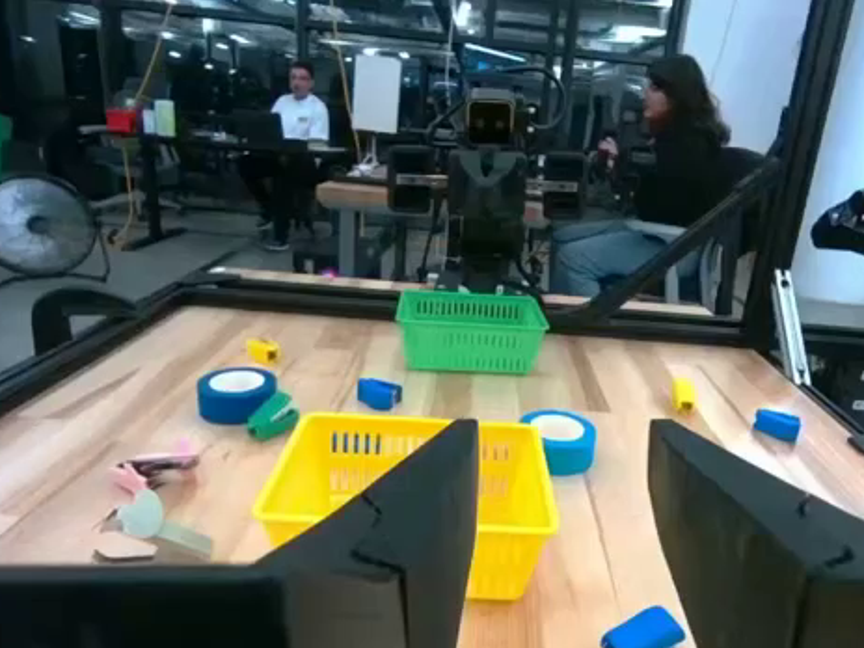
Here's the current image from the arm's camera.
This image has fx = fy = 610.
Estimate the green basket at pixel [473, 332]'s real width, not how big it looks in the image.
~5.5 inches
What distance separates the green basket at pixel [473, 332] from the blue tape roll at pixel [237, 390]?
~8.7 inches
depth of the yellow basket at pixel [319, 475]
~15.0 inches
